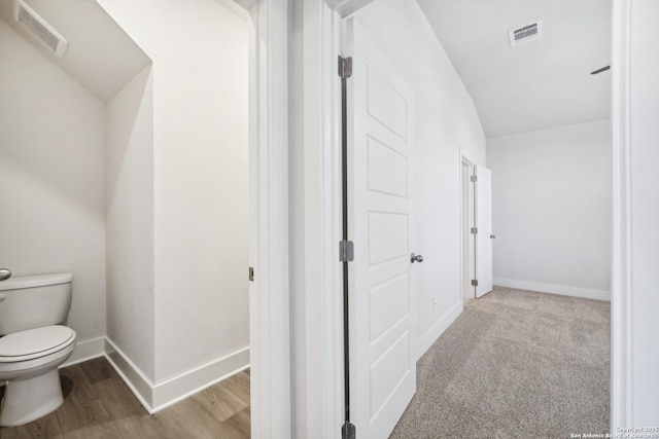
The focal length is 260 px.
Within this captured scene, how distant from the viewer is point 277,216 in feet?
3.70

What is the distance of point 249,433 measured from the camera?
1465 mm

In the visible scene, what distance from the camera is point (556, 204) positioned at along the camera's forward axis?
4184 millimetres

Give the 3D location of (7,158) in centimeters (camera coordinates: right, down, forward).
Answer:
(-238, -45, 192)

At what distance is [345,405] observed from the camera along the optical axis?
1169 mm

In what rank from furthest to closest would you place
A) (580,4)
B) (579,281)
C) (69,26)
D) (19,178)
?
(579,281), (580,4), (19,178), (69,26)

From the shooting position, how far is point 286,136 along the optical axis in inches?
46.4

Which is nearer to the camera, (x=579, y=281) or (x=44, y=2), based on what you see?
(x=44, y=2)

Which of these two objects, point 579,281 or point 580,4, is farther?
point 579,281

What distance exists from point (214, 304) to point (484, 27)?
3.70m

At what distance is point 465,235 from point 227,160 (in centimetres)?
348

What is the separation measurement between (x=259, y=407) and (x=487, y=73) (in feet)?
14.0

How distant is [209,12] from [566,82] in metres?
4.28

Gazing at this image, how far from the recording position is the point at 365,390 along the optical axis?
1193 millimetres

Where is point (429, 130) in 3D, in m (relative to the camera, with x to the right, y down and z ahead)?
(0.97, -0.87, 2.51)

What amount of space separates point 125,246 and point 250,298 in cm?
146

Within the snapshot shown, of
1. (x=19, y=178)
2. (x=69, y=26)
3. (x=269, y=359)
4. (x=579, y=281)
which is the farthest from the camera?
(x=579, y=281)

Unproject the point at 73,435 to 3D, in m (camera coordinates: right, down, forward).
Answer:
(-1.42, 1.20, 1.44)

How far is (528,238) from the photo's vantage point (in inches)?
174

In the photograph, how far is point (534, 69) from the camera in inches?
128

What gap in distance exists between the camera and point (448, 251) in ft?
9.51

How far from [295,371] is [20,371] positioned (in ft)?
5.25

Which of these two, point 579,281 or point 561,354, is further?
point 579,281
